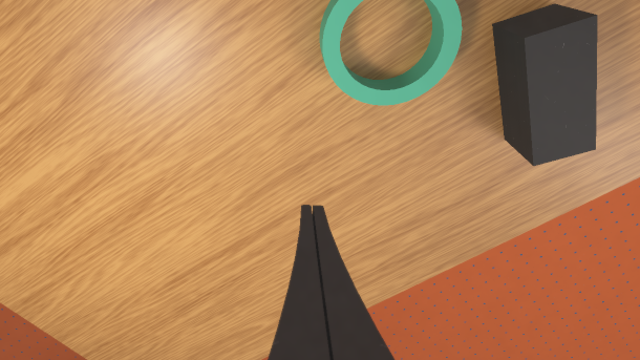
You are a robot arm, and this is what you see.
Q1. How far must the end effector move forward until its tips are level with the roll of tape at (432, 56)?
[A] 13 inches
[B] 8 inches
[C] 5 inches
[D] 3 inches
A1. [B]

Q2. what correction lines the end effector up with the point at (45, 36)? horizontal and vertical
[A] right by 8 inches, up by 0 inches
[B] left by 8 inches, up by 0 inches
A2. [B]

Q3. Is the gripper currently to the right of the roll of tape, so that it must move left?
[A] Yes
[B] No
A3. [B]

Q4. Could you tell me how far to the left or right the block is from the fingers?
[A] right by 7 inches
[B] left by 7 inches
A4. [A]

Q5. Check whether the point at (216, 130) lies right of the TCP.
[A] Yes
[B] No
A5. [B]

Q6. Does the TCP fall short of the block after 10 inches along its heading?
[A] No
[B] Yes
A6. [A]

